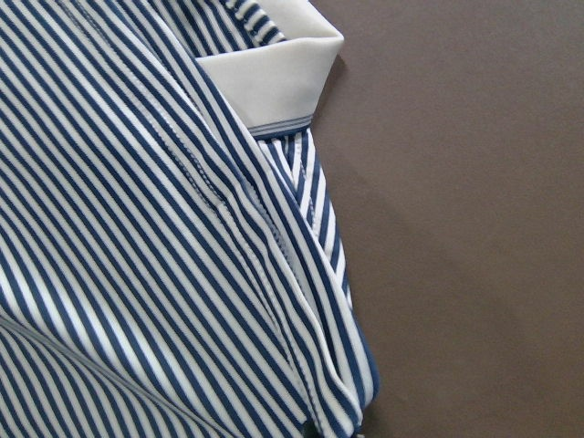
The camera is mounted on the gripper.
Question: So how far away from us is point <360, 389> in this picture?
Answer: 16.3cm.

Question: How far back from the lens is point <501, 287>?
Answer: 18.3cm.

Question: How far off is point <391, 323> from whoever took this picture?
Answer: 18.6cm.

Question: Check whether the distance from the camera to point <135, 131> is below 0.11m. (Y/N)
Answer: N.

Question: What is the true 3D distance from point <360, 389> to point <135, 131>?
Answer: 13.9cm.

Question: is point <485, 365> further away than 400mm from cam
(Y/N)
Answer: N.

